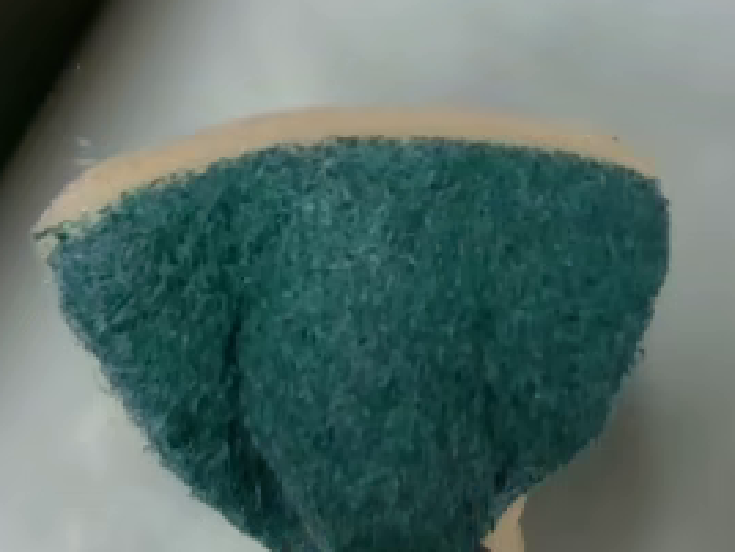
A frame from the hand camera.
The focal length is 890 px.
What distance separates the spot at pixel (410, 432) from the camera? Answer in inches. 3.1in
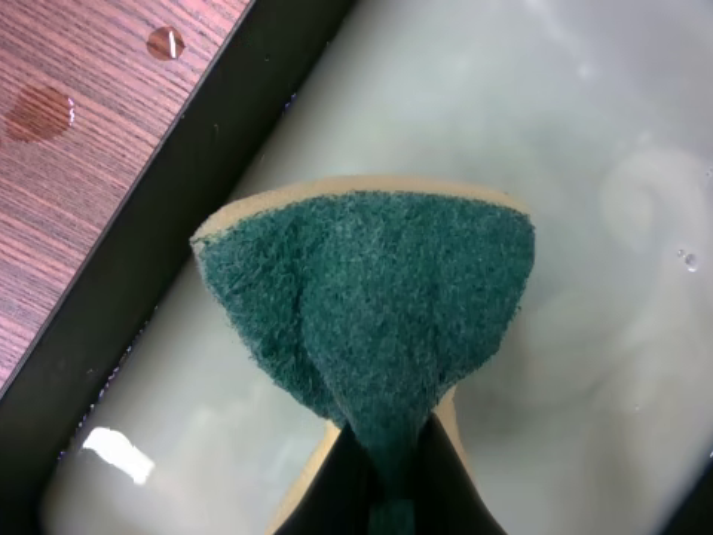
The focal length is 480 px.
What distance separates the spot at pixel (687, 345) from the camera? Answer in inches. 5.7in
